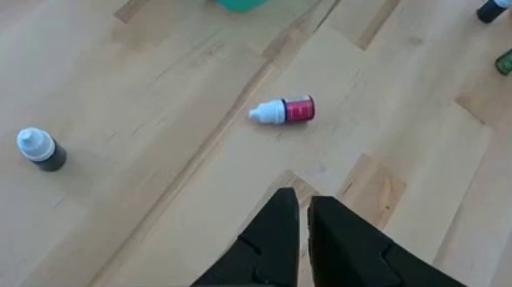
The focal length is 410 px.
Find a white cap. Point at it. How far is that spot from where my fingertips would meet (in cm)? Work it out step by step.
Where the fingertips would meet: at (308, 208), depth ≈ 11.0 cm
White cap: at (35, 141), depth ≈ 23.0 cm
Forward = object depth − fingertip depth = 23.0 − 11.0 = 12.0 cm
Right of the fingertips ≈ -14.5 cm
Down from the fingertips ≈ -1.7 cm
Total distance = √(forward² + right² + down²) = √(12.0² + (-14.5)² + (-1.7)²) = 18.9 cm
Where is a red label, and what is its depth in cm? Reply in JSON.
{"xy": [299, 106], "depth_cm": 29.7}
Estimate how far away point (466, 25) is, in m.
0.381
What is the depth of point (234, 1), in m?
0.323
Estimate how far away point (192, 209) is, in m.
0.275
